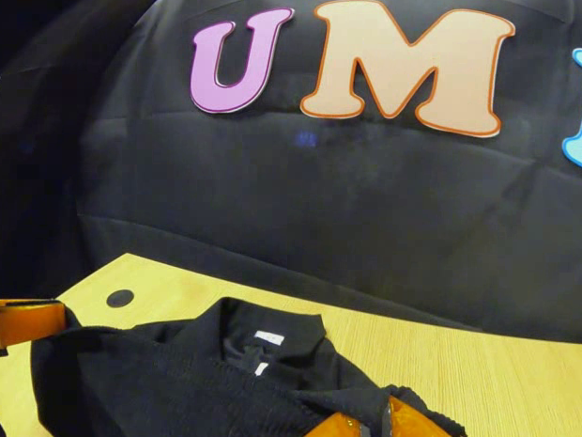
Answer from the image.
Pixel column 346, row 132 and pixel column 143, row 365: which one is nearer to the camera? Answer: Pixel column 143, row 365.
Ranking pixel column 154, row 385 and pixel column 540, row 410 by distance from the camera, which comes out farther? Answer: Pixel column 540, row 410.
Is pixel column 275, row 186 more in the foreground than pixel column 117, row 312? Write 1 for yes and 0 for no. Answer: 0
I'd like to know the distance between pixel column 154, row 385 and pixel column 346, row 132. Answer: 51.2 centimetres.
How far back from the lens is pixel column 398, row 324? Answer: 40.0 centimetres.
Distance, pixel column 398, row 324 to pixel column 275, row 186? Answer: 38.0 centimetres.
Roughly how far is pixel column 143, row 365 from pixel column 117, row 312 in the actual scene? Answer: 29.1 centimetres.
